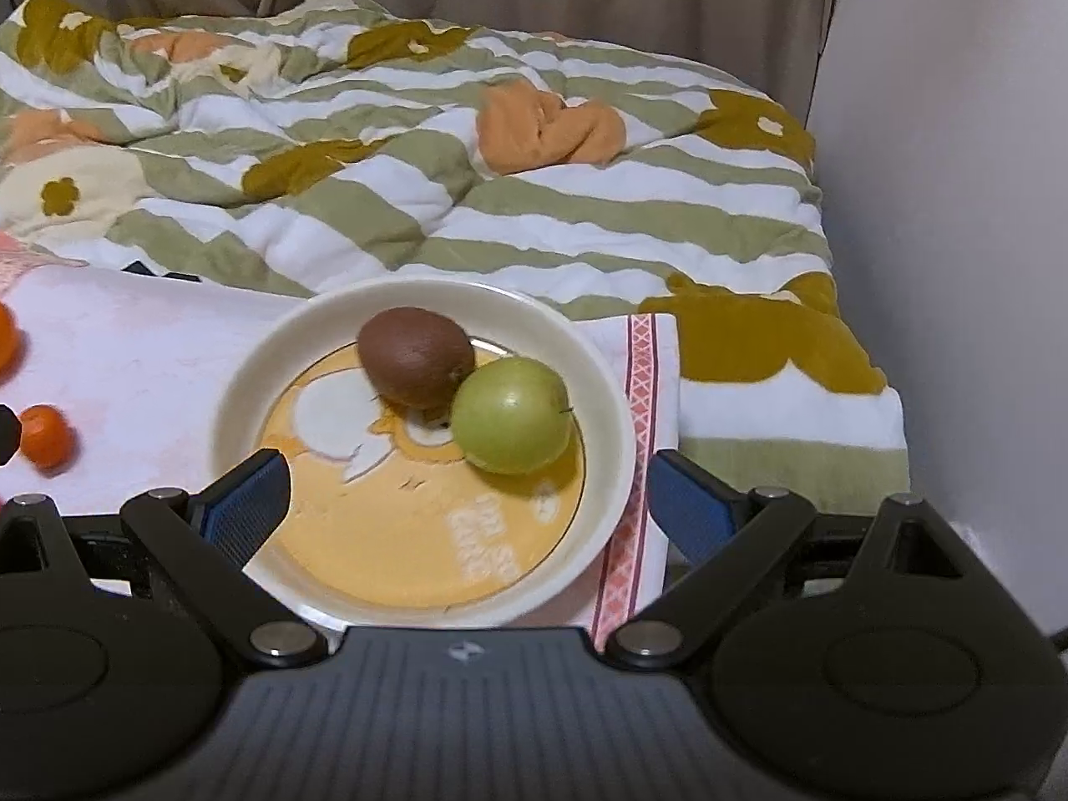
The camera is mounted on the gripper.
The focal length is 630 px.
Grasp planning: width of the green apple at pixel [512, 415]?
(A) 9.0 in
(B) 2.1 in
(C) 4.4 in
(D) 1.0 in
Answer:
B
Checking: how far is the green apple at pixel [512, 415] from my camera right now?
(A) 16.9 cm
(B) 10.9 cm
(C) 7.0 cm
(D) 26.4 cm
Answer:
D
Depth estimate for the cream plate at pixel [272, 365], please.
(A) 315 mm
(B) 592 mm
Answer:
A
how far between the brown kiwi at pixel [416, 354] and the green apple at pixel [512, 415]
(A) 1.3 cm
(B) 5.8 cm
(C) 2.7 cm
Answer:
B
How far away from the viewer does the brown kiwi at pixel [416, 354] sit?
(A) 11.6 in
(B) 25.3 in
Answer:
A
